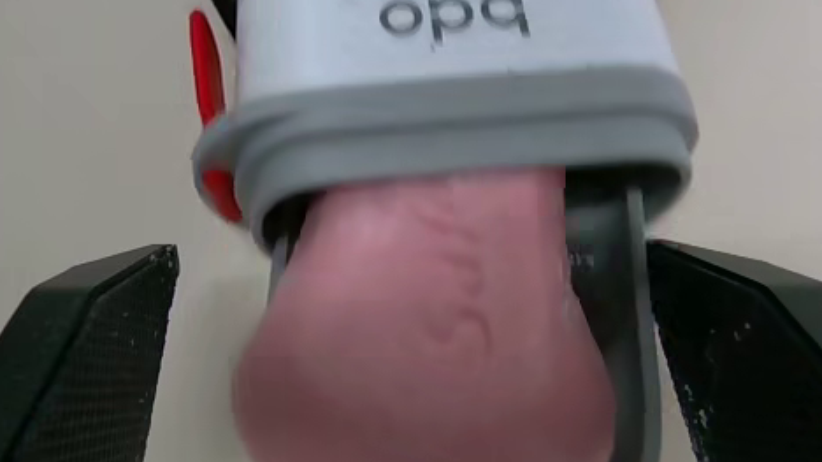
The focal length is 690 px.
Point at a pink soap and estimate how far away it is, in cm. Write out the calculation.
Position in the image: (424, 392)
Edges: (233, 385), (595, 345)
Apparent size = √((595 − 233)² + (385 − 345)²) = 364 px
Real size ≈ 4.0 cm
Distance from the camera = focal length × real size / apparent size = 690 × 4.0 / 364 = 7.6 cm
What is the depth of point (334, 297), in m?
0.08
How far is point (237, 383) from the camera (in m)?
0.07
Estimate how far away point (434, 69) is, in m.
0.09
